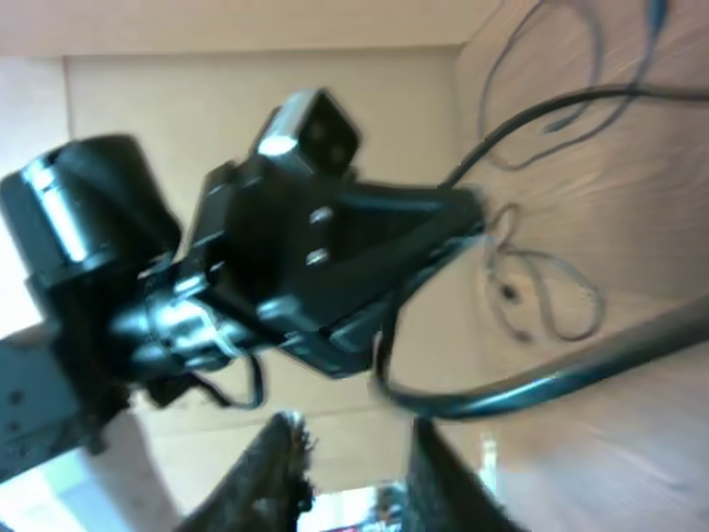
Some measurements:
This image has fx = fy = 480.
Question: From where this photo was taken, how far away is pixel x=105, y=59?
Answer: Maybe 30.7 in.

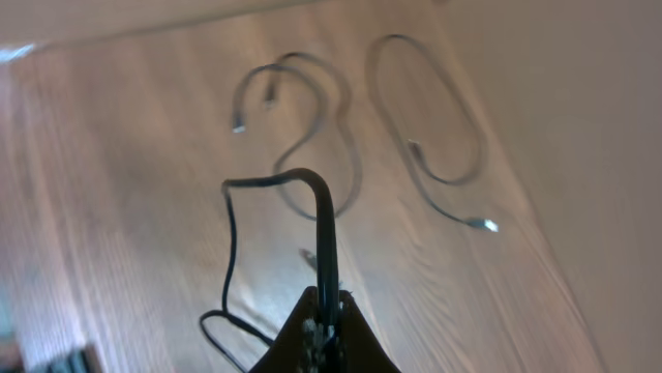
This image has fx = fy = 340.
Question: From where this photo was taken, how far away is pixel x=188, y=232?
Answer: Maybe 18.5 in.

